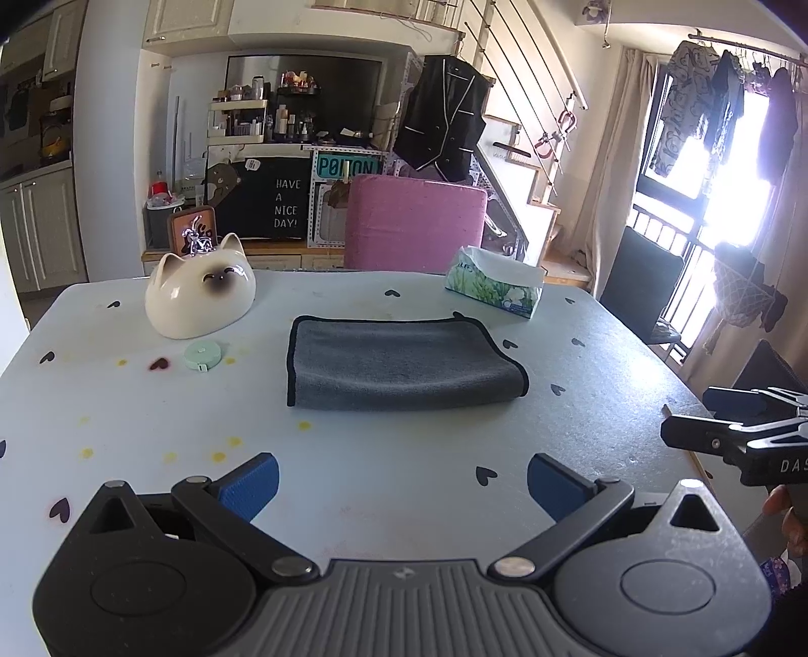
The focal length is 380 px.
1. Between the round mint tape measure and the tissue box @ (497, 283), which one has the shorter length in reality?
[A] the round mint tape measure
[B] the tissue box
A
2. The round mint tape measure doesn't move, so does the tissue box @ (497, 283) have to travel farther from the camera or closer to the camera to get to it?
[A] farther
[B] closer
B
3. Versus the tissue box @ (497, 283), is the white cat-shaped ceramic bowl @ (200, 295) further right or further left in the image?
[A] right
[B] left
B
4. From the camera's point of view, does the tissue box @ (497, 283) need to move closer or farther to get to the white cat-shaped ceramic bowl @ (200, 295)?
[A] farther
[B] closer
B
